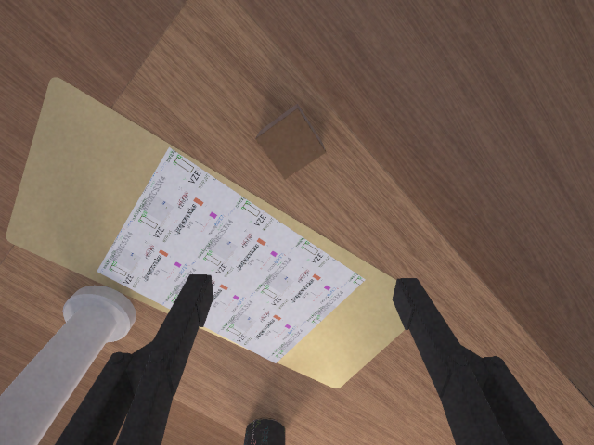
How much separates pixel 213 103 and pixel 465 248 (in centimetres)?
107.8

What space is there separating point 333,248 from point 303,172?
0.360 ft

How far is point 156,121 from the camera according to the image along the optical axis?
32.4cm

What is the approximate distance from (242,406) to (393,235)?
0.412 meters

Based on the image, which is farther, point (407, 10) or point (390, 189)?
point (407, 10)

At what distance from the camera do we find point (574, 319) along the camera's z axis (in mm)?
1261

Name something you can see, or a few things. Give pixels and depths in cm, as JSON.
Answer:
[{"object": "block", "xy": [290, 142], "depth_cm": 28.9}]

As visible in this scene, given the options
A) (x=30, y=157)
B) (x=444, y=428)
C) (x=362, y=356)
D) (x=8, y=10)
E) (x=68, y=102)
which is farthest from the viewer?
(x=8, y=10)

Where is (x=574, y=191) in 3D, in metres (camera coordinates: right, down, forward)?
(0.920, -0.103, 1.008)

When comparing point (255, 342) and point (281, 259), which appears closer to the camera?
point (281, 259)

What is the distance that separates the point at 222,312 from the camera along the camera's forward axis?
442 mm

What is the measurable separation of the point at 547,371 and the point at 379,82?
75.8cm

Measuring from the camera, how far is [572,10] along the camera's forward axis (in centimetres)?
78.6

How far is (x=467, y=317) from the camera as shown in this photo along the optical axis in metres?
0.450

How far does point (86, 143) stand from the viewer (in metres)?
0.333

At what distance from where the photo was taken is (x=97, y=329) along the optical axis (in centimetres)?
38.8

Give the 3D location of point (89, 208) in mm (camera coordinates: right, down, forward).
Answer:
(-251, -17, 367)

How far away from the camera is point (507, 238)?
3.568 feet
